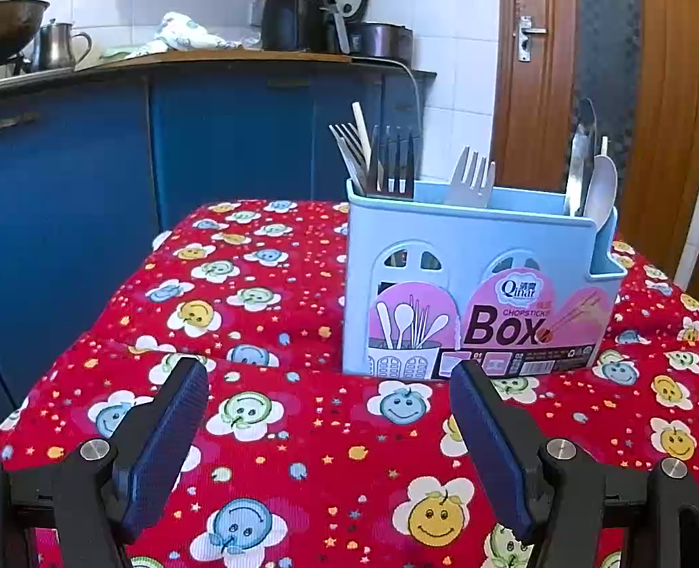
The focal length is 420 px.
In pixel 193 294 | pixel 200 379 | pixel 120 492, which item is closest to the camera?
pixel 120 492

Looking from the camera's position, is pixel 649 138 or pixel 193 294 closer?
pixel 193 294

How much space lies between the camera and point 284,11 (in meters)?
1.091

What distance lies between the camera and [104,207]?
58.7cm

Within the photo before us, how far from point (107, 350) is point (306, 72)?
86.4 cm

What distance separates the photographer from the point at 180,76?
0.624 m

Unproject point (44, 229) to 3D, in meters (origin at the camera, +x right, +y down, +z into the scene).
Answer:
(-0.458, -0.074, 0.503)

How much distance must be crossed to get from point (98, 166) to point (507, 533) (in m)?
0.680

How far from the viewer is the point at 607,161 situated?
9.75 inches

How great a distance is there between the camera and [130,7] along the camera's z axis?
87.8cm

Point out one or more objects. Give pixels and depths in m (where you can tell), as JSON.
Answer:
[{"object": "white fork", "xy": [470, 181]}, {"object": "wooden door", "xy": [605, 29], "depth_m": 1.072}, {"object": "red smiley tablecloth", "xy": [343, 501], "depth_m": 0.173}, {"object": "light blue utensil box", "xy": [477, 285], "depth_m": 0.226}]

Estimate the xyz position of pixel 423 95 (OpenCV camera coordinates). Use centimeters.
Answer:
(30.6, -75.9, 155.1)

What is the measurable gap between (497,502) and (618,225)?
5.366 ft

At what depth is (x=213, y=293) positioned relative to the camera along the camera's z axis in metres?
0.323

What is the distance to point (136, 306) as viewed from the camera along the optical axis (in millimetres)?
301

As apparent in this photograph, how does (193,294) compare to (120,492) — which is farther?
(193,294)

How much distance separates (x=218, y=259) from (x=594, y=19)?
1.524 m

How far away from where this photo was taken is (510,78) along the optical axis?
133.6 centimetres
